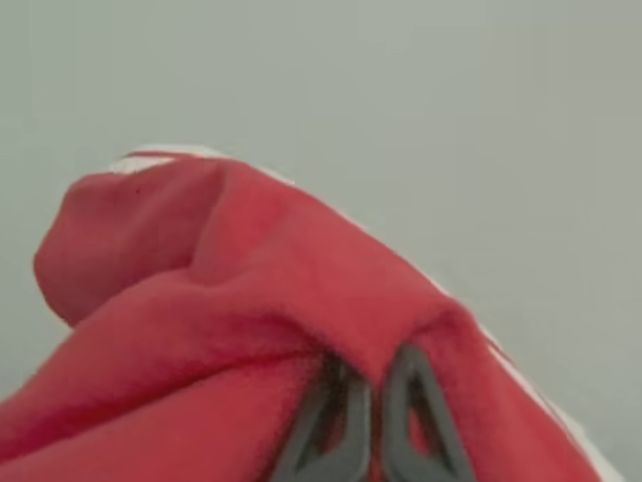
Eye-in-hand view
The depth of the spot at pixel [29, 193] is 46.3 centimeters.
The image puts the spot at pixel [91, 67] at a depth of 45.1 centimeters.
Between the spot at pixel [309, 119] and the spot at pixel [641, 318], the one that comes first in depth is the spot at pixel [309, 119].
The depth of the spot at pixel [577, 210] is 62.2 centimeters.
The spot at pixel [381, 305] has a depth from the camera of 9.9 centimeters.
The image puts the spot at pixel [499, 209] at a depth of 59.1 centimeters.
The 3D distance between the spot at pixel [309, 119] and the spot at pixel [577, 210] comes to 27.2 centimeters.
The distance from the spot at pixel [91, 67] to the spot at pixel [29, 193] is 9.0 centimeters.
